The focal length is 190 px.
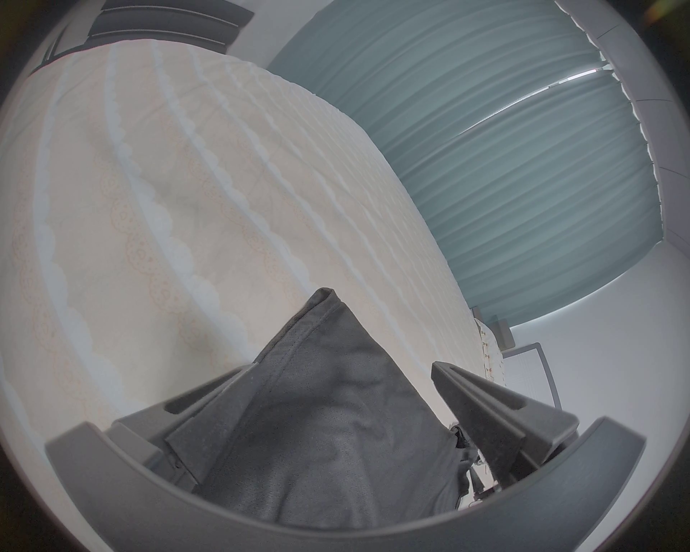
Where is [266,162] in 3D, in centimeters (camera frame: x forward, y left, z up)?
(19.0, 9.2, 13.4)

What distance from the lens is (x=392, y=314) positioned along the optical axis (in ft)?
0.87

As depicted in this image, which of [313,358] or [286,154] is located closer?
[313,358]

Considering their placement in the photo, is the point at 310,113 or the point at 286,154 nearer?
the point at 286,154

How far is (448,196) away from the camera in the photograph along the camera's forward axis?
1.17m

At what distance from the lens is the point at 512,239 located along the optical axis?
1.08 m

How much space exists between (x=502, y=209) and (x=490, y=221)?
12.8 centimetres

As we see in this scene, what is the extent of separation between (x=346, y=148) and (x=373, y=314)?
46.3 cm

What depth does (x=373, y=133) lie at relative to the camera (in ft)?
3.79

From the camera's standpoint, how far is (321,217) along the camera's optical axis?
0.23 meters

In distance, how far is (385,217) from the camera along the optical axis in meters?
0.43

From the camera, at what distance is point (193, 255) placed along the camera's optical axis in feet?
0.34

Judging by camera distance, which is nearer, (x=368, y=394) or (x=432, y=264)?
(x=368, y=394)

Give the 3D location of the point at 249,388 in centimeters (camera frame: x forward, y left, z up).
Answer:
(8.2, 5.0, -6.0)

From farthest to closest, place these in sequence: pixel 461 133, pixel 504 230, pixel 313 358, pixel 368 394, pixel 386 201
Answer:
pixel 504 230, pixel 461 133, pixel 386 201, pixel 368 394, pixel 313 358

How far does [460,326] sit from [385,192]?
0.58 meters

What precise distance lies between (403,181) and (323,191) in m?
1.23

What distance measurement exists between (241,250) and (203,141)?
130 millimetres

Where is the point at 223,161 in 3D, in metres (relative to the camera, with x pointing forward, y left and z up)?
(0.144, 0.118, 0.111)

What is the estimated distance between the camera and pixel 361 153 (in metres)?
0.57

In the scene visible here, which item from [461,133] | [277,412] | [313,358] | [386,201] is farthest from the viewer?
[461,133]

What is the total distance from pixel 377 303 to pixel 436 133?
137.3cm

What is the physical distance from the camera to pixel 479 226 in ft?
3.79
